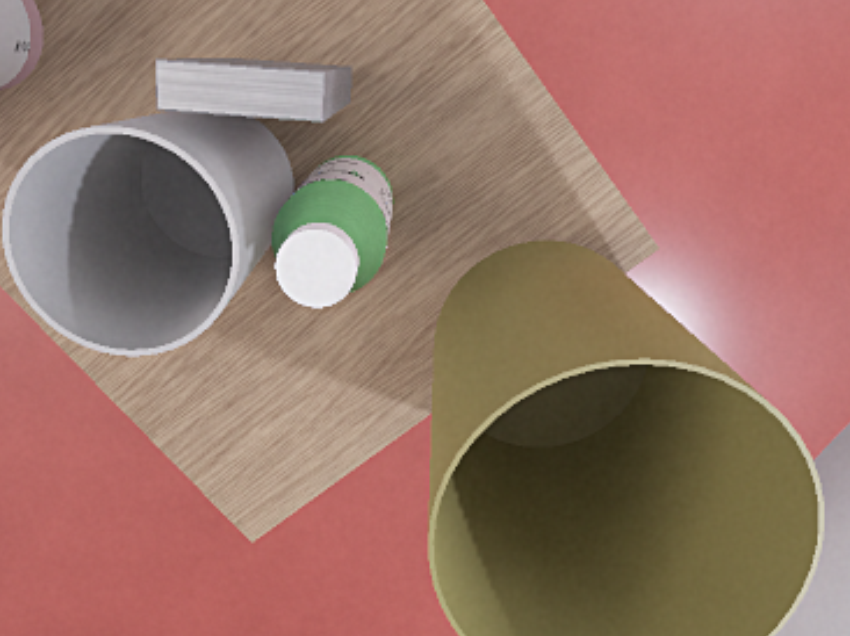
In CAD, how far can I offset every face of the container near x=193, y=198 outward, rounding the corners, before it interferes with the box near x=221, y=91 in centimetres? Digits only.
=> 0.6
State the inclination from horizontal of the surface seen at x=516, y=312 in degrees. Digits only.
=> 88
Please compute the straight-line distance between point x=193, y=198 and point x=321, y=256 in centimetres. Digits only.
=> 17.7
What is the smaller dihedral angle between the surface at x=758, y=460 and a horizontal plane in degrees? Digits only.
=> 89
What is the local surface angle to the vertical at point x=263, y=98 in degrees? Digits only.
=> 90
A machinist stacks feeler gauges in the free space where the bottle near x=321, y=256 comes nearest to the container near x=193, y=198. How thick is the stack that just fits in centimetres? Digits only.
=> 0.5
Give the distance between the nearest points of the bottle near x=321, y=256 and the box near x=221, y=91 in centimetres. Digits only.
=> 2.8
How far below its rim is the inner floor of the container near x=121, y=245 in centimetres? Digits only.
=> 15.0
